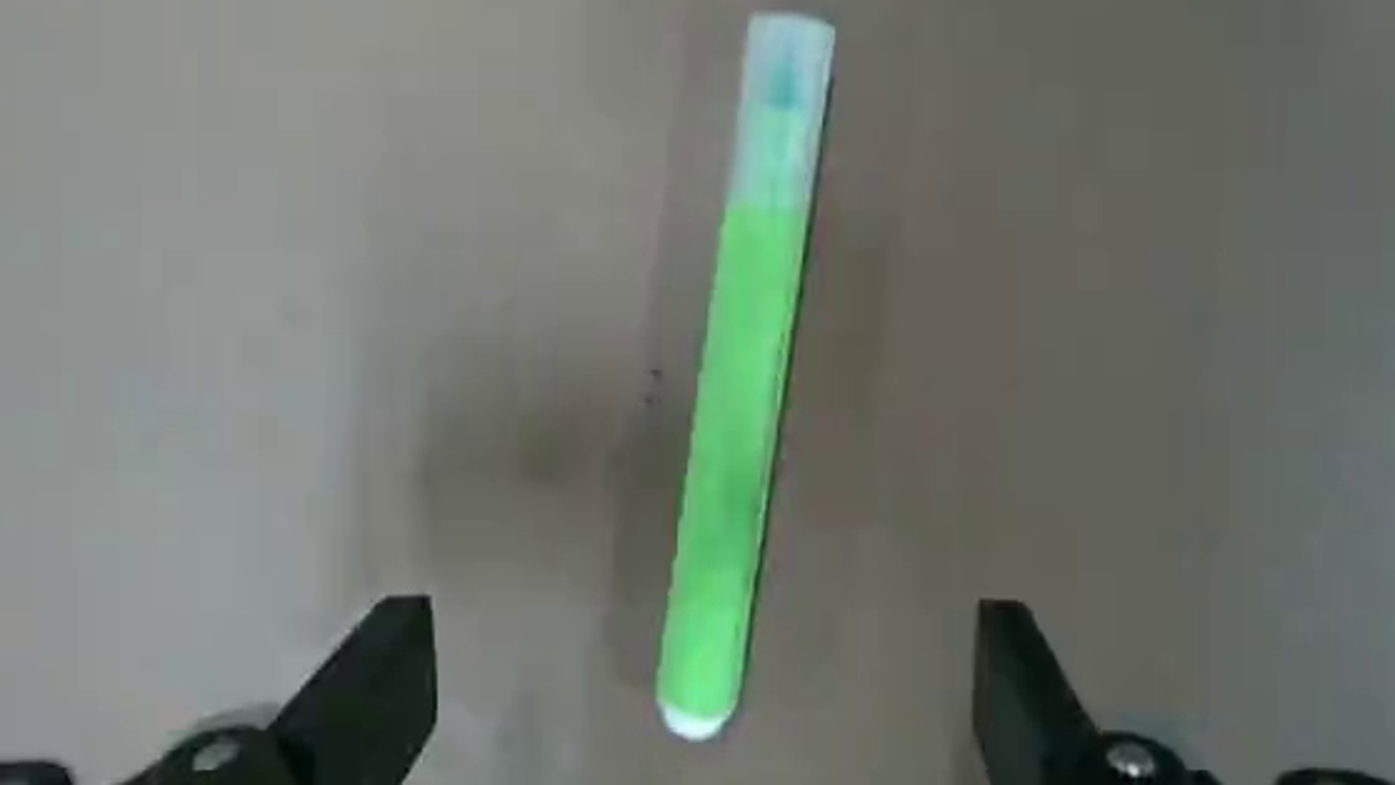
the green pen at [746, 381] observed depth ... 6.6 in.
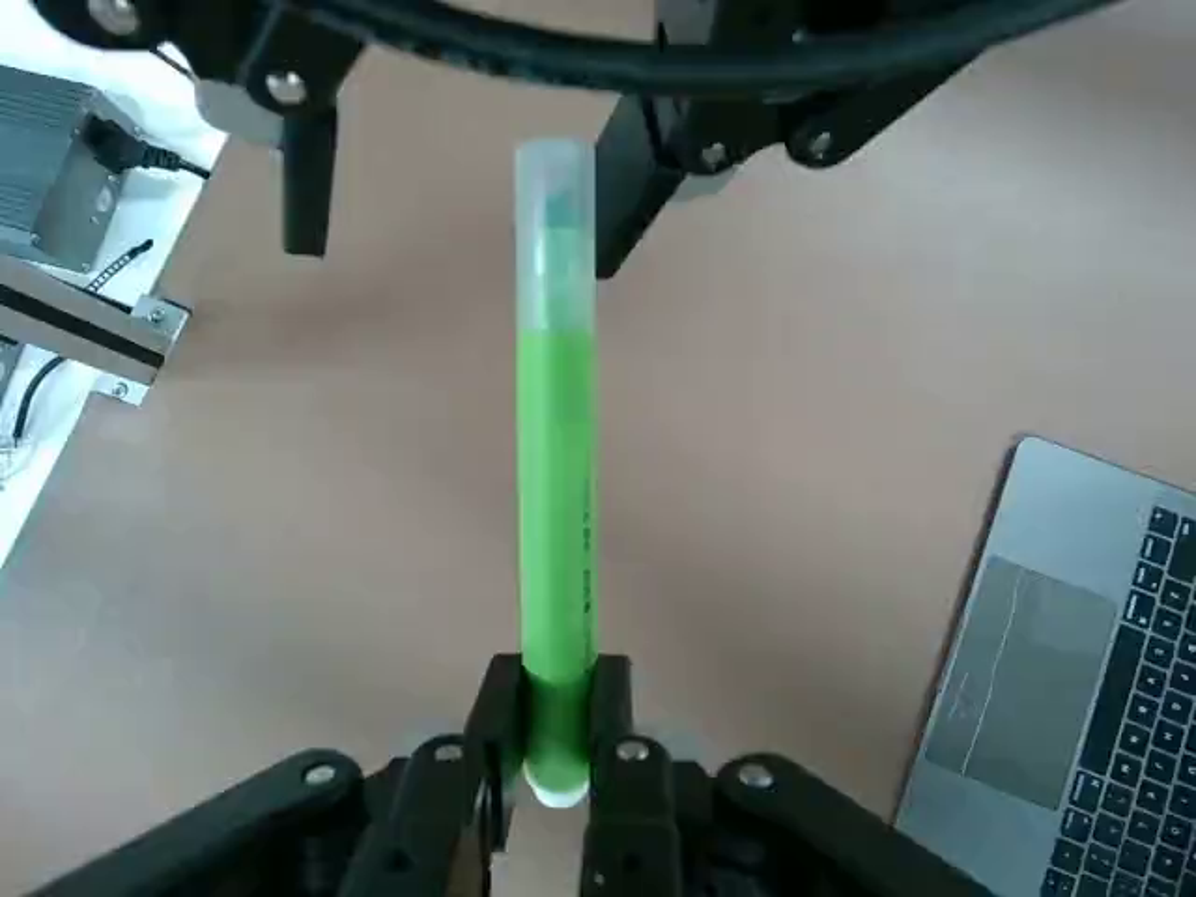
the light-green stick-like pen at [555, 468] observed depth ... 5.4 in.
